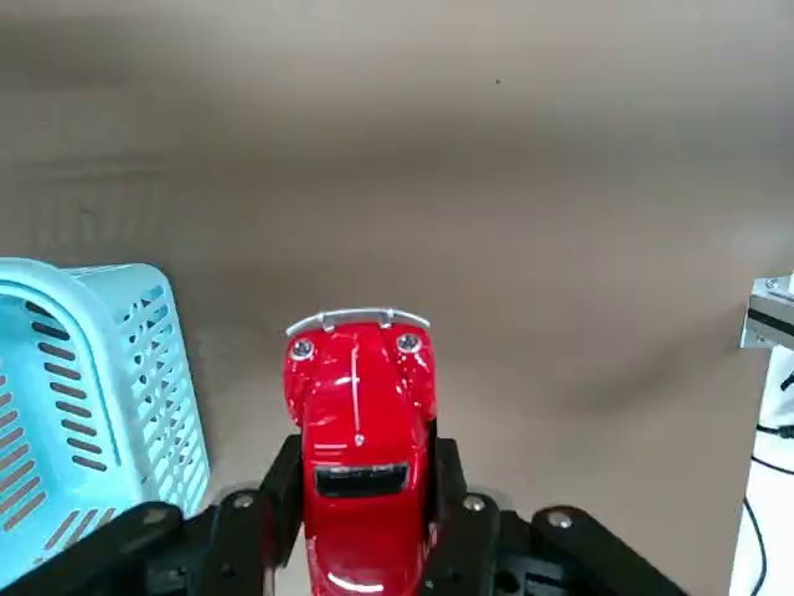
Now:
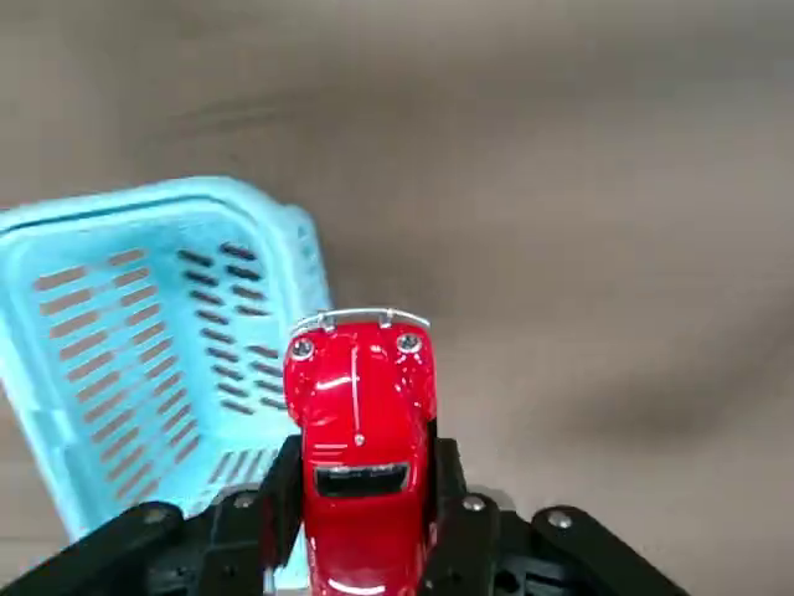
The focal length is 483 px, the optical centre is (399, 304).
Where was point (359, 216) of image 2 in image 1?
[218, 278]
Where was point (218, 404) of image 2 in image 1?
[69, 458]
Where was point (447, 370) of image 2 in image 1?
hidden
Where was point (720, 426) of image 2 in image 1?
[561, 485]
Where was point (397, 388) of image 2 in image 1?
moved
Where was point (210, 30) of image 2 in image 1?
[64, 83]
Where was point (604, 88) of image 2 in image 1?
[454, 176]
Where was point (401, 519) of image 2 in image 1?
moved
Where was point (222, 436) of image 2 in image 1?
[70, 493]
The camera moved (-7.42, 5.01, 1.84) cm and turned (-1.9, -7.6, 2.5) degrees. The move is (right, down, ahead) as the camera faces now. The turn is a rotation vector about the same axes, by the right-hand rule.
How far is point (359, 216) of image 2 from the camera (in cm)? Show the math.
Same point in image 1: (218, 278)
Lens distortion: small
Without the rotation = (218, 278) rotated by (1.9, 7.6, -2.5) degrees = (286, 269)
Disparity in x = 286 − 359 = -73 px
Pixels from centre = 286 − 399 = -113 px
Depth = (focal length × move right − pixels from centre × move ahead) / disparity = (483 × (-7.42) − (-113) × 1.84) / (-73) = (-3583.86 − (-207.92)) / (-73) = -3375.94 / (-73) = 46.2 cm
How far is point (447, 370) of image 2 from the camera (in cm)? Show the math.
Same point in image 1: hidden, so can't triangulate
Estimated depth ≈ 50.7 cm
